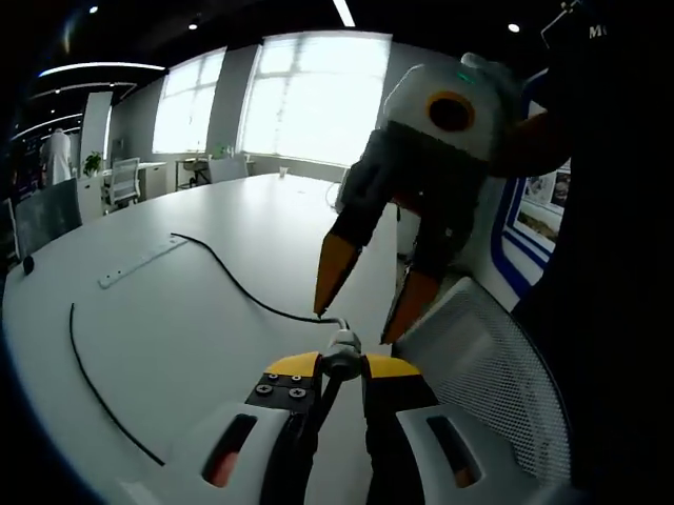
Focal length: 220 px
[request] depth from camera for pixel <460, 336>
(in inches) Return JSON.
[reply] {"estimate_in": 9.7}
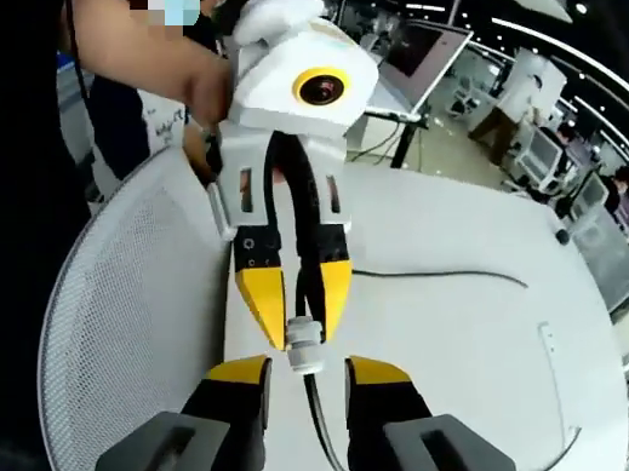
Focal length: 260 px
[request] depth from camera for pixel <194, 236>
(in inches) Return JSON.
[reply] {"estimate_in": 12.1}
